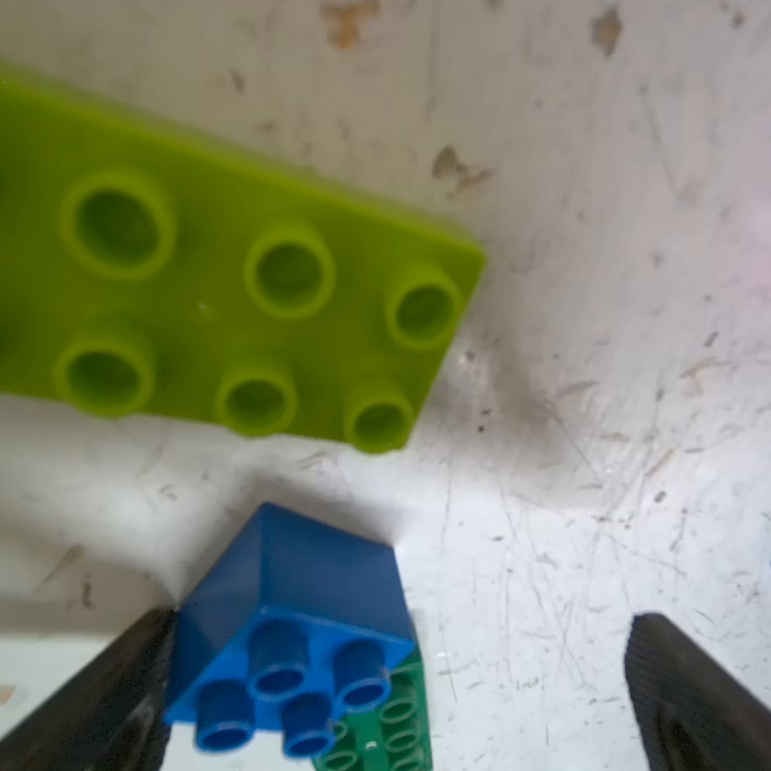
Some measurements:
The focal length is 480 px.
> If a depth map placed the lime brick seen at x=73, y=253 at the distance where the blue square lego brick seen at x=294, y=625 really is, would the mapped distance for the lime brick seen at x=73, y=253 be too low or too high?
too high
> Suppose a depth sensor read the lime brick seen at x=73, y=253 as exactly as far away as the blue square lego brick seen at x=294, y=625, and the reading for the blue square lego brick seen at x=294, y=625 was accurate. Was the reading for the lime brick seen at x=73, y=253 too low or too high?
too high
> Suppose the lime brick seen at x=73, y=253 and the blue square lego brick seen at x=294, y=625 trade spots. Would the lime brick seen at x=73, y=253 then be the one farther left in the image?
no
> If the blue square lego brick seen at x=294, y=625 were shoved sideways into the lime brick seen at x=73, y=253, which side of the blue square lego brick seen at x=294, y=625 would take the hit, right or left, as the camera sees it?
left
